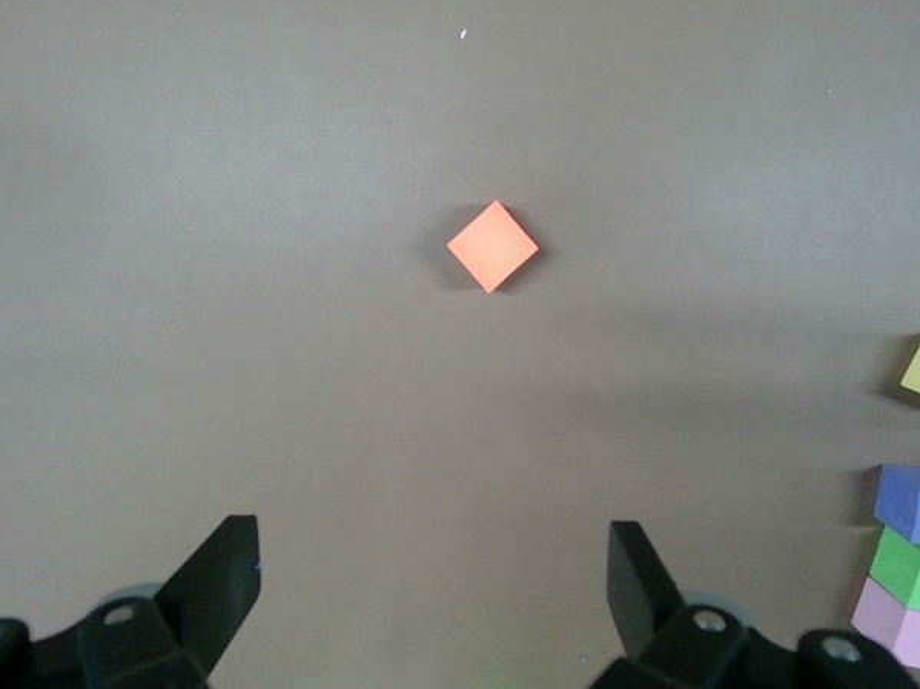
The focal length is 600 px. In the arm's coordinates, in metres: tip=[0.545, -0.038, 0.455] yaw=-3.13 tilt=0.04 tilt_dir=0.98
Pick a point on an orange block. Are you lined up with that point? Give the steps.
Orange block: pixel (492, 247)
Spot straight below the gripper: (472, 334)
Offset right in the image ≈ 0.022 m
Offset up in the image ≈ 0.088 m
Image right, in the arm's axes = (cos(yaw), sin(yaw)) = (cos(-3.13), sin(-3.13)) = (-1.000, -0.012)
Image up, in the arm's axes = (-sin(yaw), cos(yaw)) = (0.012, -1.000)
Move = offset right * image right + offset up * image up = 0.022 * (-1.000, -0.012) + 0.088 * (0.012, -1.000) = (-0.021, -0.088) m
New position = tip + move = (0.545, -0.038) + (-0.021, -0.088) = (0.524, -0.126) m
Length of the move = sqrt((-0.021)^2 + (-0.088)^2) = 0.090 m
Lined up (within 0.02 m)? 0.090 >= 0.02, so no
